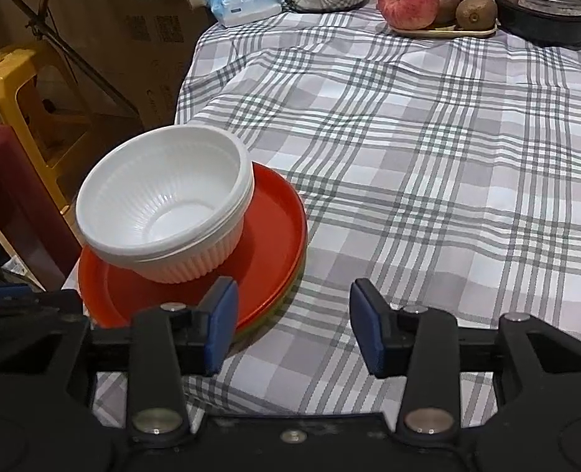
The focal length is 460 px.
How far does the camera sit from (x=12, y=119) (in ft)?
3.668

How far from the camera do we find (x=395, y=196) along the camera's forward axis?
15.33 inches

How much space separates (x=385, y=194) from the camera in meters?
0.393

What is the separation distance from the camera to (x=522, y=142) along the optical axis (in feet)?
1.319

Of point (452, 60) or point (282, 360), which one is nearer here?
point (282, 360)

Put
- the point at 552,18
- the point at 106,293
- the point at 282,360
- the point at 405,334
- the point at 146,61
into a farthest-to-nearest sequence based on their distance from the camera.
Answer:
1. the point at 146,61
2. the point at 552,18
3. the point at 106,293
4. the point at 282,360
5. the point at 405,334

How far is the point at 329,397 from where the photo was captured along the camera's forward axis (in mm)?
291

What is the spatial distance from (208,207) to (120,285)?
99mm

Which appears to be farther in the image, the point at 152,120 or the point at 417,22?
the point at 152,120

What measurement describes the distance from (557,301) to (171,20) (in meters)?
0.824

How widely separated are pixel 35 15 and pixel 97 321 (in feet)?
4.479

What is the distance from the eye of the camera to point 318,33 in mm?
581

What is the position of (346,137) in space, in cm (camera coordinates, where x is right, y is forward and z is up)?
(5.5, 45.0, 9.7)

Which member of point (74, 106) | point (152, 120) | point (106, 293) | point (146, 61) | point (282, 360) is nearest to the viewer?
point (282, 360)

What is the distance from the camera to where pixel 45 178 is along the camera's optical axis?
1.259 meters

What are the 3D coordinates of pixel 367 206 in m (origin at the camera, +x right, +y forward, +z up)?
(0.065, 0.390, 0.024)

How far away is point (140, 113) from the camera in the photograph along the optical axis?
1104 mm

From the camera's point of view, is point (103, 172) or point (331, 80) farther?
point (331, 80)

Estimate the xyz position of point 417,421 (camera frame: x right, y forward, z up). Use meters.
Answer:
(0.017, 0.059, -0.026)

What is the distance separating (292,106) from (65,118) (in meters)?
1.369

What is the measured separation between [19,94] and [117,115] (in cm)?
41.6

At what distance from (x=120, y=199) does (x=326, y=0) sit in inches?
18.69

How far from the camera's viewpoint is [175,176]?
1.221 feet
